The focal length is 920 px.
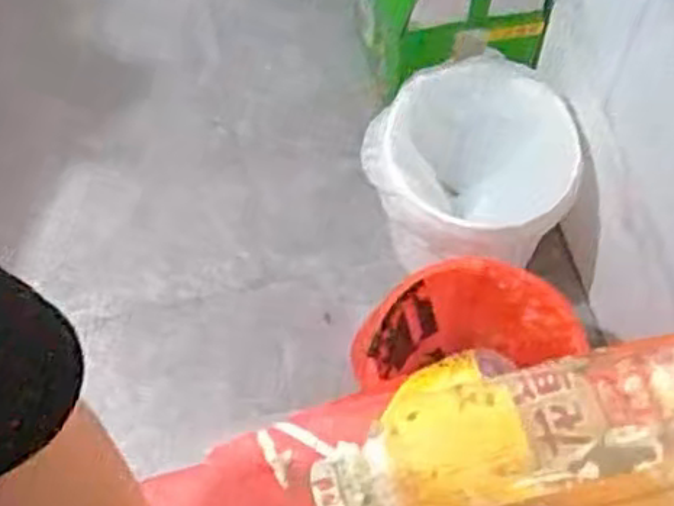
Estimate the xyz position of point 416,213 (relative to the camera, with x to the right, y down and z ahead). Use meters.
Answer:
(0.105, -0.052, 1.212)

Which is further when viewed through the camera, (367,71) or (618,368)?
(367,71)

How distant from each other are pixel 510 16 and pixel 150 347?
71.0 cm

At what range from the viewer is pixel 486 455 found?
2.083ft

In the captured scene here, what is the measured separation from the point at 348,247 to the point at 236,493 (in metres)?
0.843

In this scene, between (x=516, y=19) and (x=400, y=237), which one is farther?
(x=400, y=237)

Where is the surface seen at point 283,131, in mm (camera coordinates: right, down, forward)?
(-90, -205, 1560)

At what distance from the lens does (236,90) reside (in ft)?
5.222

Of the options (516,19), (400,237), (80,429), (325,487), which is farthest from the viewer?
(400,237)

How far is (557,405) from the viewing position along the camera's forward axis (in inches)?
25.29

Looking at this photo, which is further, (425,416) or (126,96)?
(126,96)

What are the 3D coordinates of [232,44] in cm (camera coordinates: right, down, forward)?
(-18.3, -36.7, 162.6)

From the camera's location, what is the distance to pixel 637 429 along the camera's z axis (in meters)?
0.629

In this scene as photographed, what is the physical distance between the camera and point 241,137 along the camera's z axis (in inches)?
61.83

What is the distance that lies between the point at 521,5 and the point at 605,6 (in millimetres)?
114

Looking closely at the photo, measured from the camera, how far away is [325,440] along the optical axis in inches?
25.43

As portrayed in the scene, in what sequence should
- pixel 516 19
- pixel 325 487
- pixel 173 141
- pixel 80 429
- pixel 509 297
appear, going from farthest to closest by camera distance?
pixel 173 141
pixel 516 19
pixel 509 297
pixel 325 487
pixel 80 429

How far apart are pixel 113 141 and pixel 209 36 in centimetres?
25.1

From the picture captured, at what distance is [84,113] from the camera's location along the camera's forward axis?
159.6cm

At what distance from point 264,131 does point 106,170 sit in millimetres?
270

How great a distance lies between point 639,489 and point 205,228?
102.5 cm

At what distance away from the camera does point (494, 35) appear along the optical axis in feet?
4.197

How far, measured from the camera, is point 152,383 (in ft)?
4.496
